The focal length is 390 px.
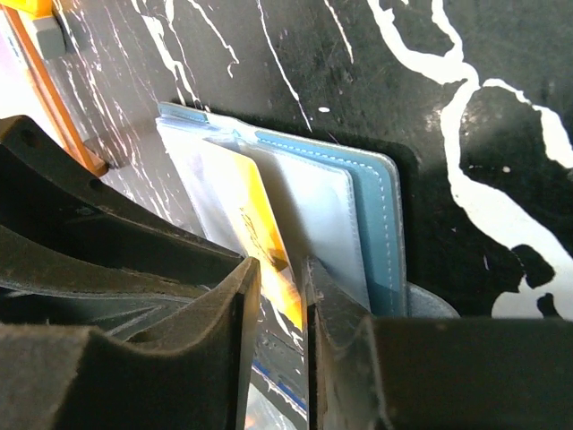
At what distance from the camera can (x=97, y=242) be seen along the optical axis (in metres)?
0.182

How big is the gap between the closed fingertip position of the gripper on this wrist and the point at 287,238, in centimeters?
1.1

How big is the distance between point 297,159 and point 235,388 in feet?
0.225

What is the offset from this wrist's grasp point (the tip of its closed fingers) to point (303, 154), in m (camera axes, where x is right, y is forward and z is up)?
(0.008, -0.029, 0.038)

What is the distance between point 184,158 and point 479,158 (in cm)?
15.3

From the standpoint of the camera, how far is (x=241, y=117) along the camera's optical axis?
0.496ft

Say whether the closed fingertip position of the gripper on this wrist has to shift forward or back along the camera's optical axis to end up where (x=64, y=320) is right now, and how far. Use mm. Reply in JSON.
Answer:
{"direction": "forward", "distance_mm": 19}

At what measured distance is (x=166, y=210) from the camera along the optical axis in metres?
0.345

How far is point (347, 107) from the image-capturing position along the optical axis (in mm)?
100

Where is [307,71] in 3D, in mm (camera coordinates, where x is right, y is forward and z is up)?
(6, 107, 39)

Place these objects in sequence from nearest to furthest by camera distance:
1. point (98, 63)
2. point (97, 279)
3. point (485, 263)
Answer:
point (485, 263) < point (97, 279) < point (98, 63)

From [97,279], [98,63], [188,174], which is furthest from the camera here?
[98,63]

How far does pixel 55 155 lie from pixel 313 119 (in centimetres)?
12.1

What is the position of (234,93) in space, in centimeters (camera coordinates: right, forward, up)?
(-2.0, 14.6, 4.5)

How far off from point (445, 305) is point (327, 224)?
42 mm

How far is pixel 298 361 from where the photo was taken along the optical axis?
24.3 centimetres

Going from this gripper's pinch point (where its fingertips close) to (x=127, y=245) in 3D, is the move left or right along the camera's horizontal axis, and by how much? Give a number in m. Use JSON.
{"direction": "left", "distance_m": 0.071}

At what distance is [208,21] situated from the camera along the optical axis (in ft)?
0.448

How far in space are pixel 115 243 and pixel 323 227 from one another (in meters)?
0.107

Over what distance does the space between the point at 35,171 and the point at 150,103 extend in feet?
0.307

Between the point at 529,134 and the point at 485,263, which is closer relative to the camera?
the point at 529,134

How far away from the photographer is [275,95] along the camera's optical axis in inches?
4.91

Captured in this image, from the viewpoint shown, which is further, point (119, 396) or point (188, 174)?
point (188, 174)

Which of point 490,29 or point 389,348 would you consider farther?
point 490,29

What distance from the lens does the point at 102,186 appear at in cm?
18.0

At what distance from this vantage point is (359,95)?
9.5cm

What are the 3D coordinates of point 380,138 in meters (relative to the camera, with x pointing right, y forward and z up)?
(0.023, 0.096, 0.019)
